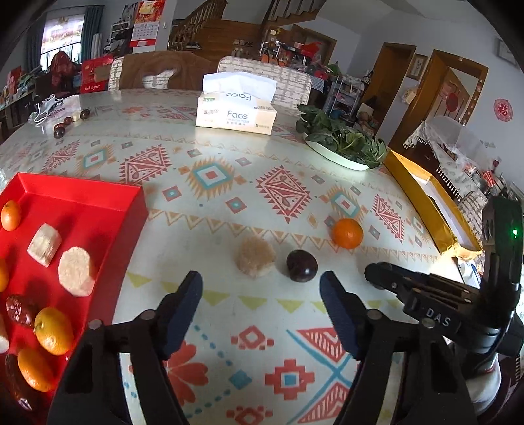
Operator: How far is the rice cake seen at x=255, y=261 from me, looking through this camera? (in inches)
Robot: 5.9 in.
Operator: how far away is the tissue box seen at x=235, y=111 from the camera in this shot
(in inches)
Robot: Estimated at 11.8 in.
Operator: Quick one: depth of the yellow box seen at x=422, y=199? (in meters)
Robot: That's 0.313 m.
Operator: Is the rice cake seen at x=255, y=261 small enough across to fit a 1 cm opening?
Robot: No
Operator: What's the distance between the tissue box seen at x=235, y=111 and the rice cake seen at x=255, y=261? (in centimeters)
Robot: Best guess: 26.3 cm.
